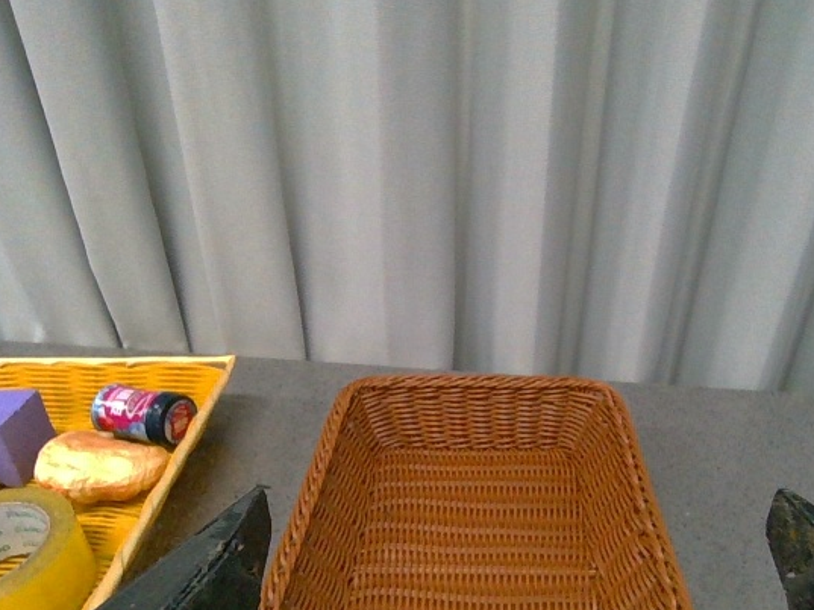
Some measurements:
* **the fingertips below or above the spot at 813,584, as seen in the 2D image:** above
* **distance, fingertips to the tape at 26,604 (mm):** 390
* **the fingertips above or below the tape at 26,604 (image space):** above
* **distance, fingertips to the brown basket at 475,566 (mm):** 350
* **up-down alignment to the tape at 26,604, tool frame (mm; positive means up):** -233
